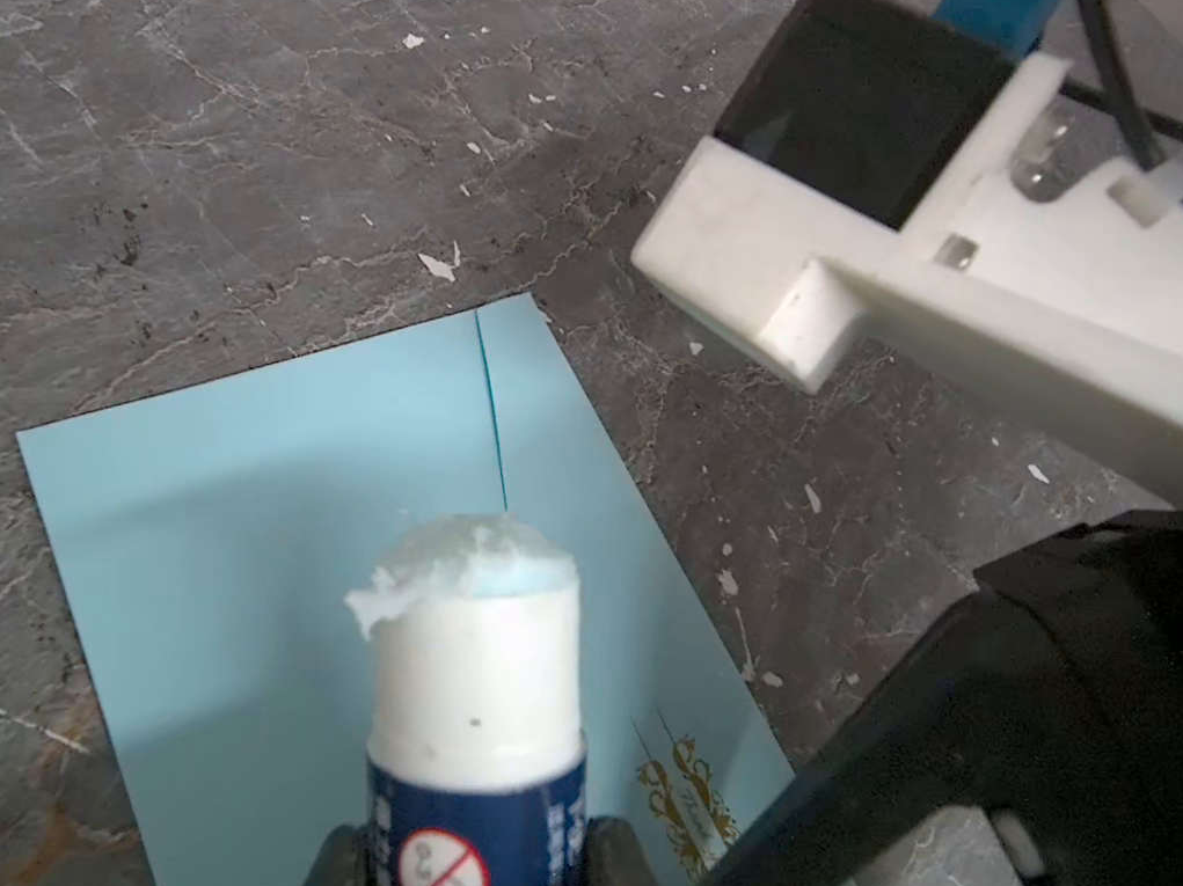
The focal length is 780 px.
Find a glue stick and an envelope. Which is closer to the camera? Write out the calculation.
Glue stick: pixel (470, 607), depth ≈ 7.8 cm
Envelope: pixel (231, 496), depth ≈ 14.2 cm
Depths: 7.8 < 14.2
Closer to the camera: glue stick
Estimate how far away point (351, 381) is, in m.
0.161
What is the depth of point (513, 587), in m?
0.080
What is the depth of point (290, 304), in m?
0.167
